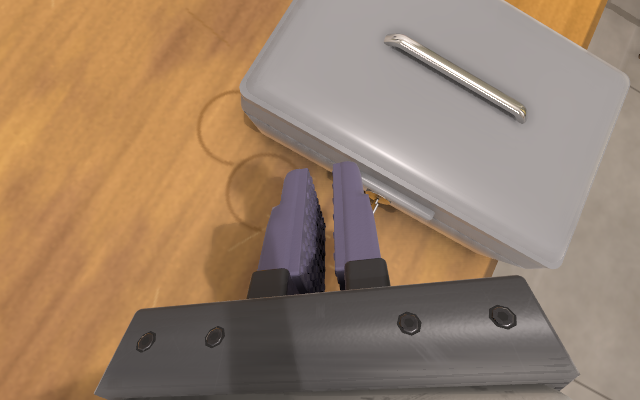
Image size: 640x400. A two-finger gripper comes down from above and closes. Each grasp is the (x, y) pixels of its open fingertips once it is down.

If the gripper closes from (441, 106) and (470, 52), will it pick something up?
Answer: Yes

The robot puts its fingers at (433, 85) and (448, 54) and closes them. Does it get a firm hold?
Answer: Yes

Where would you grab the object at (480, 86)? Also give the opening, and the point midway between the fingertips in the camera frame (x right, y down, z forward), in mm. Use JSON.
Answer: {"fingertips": [[447, 97], [465, 60]], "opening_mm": 30, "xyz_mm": [92, -81, 190]}

